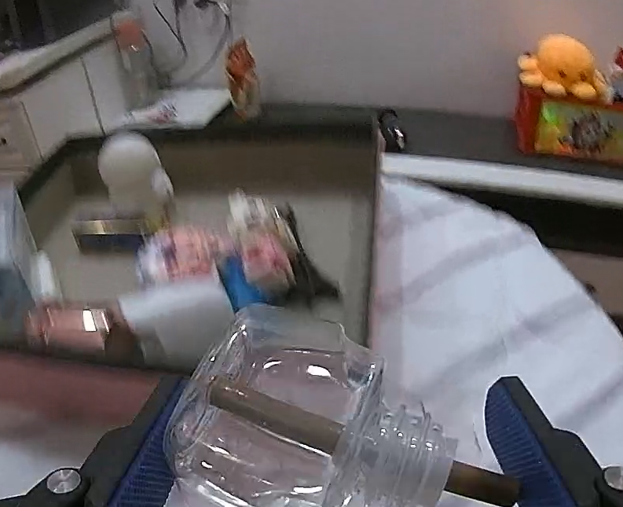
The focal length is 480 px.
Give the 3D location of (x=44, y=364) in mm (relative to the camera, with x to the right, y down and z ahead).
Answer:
(-128, 52, 203)

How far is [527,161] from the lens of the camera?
1017 mm

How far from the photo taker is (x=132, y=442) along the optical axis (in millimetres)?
84

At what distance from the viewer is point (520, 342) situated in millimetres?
246

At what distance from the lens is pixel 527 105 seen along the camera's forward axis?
100.3 centimetres

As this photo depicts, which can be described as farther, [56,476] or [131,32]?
[131,32]

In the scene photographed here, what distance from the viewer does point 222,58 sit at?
1311 mm

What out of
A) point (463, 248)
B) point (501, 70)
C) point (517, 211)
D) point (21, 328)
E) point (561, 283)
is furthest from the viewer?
point (501, 70)

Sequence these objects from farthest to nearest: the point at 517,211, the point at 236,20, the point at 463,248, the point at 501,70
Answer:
the point at 236,20 > the point at 501,70 > the point at 517,211 > the point at 463,248

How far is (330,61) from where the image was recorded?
1.252 metres

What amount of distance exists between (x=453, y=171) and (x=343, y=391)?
3.169 feet

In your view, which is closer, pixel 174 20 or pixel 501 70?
pixel 501 70

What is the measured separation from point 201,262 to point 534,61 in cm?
101.2

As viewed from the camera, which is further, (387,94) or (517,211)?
(387,94)

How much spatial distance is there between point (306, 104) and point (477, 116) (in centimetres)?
47.4

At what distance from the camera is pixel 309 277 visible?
28.5 cm

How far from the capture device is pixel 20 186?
335 millimetres

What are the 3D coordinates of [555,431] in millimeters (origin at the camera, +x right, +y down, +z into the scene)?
(47, 35, 82)

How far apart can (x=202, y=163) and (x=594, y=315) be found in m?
0.311

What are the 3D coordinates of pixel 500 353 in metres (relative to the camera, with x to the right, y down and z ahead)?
(0.101, 0.054, 0.243)

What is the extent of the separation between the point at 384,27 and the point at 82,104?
81.8cm

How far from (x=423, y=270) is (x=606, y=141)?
94.3cm

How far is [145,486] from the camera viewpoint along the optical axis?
8.0cm
